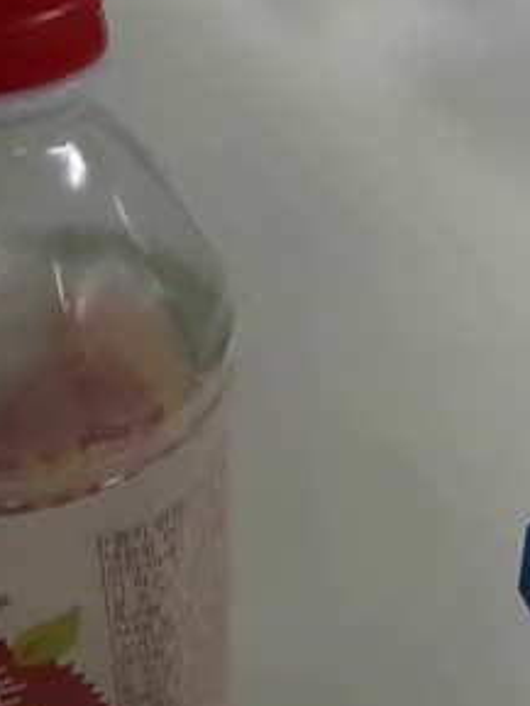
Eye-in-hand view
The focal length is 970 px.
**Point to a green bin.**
Not in the image.

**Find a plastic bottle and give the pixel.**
column 20, row 421

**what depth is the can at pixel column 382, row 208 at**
No can in this image.

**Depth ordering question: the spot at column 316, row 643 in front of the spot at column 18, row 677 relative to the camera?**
No.

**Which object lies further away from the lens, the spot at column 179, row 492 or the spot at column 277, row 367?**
The spot at column 277, row 367.

